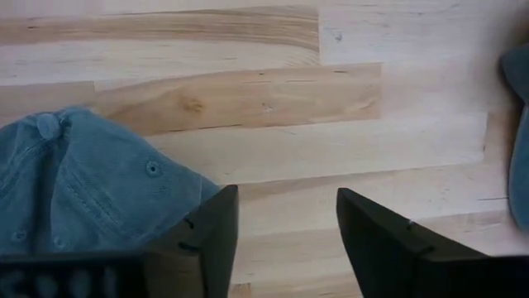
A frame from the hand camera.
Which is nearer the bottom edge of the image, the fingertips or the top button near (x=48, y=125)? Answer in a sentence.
The fingertips are closer to the bottom edge than the top button near (x=48, y=125).
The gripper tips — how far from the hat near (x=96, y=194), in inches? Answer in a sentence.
That's about 5.6 inches.
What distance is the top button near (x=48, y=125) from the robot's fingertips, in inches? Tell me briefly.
Looks like 6.9 inches.
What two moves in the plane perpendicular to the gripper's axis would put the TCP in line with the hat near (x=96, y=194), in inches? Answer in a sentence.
Move 4.9 inches left and 1.3 inches down.
